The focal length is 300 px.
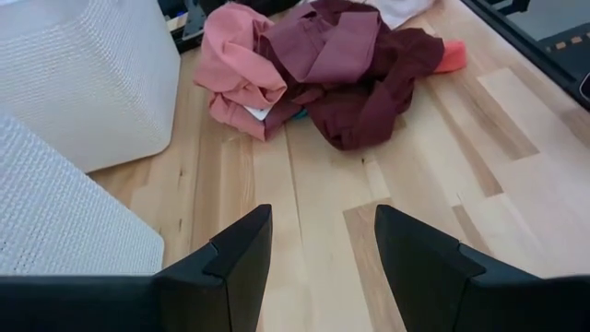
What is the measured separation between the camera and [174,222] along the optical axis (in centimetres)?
34.0

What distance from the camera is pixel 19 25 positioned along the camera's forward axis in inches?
10.03

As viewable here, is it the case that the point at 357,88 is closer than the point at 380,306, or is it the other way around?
the point at 380,306

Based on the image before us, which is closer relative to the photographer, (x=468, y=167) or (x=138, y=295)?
(x=138, y=295)

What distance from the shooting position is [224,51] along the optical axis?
0.336 m

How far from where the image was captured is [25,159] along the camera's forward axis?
0.643ft

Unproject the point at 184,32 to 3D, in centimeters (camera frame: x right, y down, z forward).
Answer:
(-22.2, -26.7, 58.2)

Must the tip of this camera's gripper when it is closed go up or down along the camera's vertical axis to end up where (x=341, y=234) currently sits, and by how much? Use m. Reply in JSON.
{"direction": "down", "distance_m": 0.040}

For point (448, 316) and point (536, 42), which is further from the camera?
point (536, 42)

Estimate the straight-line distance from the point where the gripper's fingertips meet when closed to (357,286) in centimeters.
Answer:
15.3

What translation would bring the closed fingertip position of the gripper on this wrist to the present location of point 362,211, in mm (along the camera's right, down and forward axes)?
(49, 20, 164)

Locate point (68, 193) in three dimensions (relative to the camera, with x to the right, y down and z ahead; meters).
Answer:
(-0.172, 0.018, 0.221)

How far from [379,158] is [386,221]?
0.217m

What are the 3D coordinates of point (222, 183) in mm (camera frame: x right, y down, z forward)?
(-88, 17, 351)

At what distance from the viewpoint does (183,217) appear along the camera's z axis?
340mm

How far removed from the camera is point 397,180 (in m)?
0.280

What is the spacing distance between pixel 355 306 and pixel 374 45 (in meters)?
0.265

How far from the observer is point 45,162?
20.9 centimetres

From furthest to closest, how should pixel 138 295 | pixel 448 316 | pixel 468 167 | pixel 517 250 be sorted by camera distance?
1. pixel 468 167
2. pixel 517 250
3. pixel 448 316
4. pixel 138 295

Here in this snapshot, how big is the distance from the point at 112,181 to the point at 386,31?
42.5 cm

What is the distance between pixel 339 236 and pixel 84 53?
299 millimetres

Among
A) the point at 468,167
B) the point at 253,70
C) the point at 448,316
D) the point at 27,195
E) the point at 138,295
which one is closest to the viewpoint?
the point at 138,295

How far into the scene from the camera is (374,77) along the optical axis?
0.325 m

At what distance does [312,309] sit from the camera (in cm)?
23.8

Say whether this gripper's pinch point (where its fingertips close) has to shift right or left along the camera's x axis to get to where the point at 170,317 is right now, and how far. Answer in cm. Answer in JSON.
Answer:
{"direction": "left", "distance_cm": 2.7}

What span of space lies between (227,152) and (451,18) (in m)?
0.340

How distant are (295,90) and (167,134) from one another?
0.656ft
